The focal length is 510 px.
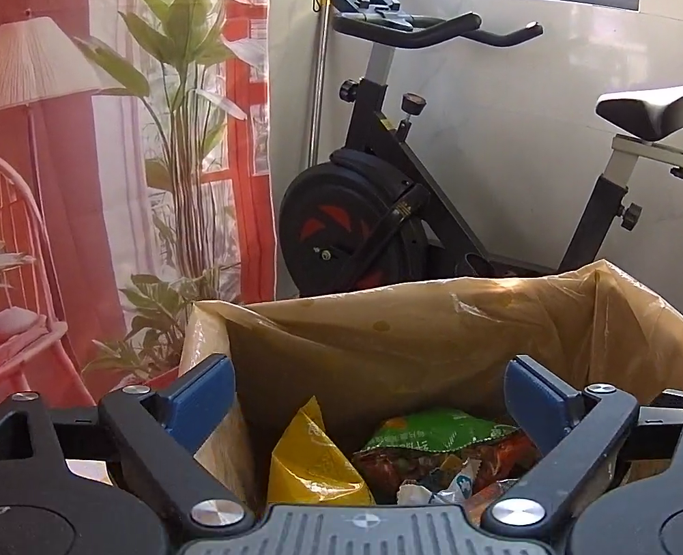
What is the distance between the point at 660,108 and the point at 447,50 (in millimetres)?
677

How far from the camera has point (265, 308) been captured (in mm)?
328

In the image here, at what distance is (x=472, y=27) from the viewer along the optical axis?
731mm

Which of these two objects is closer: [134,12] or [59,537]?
[59,537]

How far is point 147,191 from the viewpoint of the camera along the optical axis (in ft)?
2.657

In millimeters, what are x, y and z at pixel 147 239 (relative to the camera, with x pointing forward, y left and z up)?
(840, 336, 62)

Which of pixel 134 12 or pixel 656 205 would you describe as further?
pixel 656 205

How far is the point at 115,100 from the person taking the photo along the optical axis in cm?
70.1

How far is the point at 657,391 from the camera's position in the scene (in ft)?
0.933

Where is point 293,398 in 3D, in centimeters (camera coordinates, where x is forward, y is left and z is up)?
(33.6, 3.2, -8.1)

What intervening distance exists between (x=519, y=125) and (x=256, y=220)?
2.226ft

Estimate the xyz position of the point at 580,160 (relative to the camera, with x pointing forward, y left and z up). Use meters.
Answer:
(1.095, -0.567, 0.272)

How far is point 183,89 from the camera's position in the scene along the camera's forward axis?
0.798 metres

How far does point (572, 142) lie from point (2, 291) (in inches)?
47.08

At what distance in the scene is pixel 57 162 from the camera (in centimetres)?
65.5

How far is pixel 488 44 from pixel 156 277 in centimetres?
90.0

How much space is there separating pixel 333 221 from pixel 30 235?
0.777 m

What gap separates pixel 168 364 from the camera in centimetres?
95.2

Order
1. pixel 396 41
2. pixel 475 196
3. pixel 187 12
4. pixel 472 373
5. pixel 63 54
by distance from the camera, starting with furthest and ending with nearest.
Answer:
pixel 475 196 > pixel 396 41 > pixel 187 12 > pixel 63 54 > pixel 472 373

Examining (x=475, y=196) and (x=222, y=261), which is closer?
(x=222, y=261)

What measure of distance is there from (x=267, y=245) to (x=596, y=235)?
67.5 cm

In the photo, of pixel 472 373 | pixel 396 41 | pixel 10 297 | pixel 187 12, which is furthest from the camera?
pixel 396 41

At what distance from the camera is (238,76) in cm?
88.2
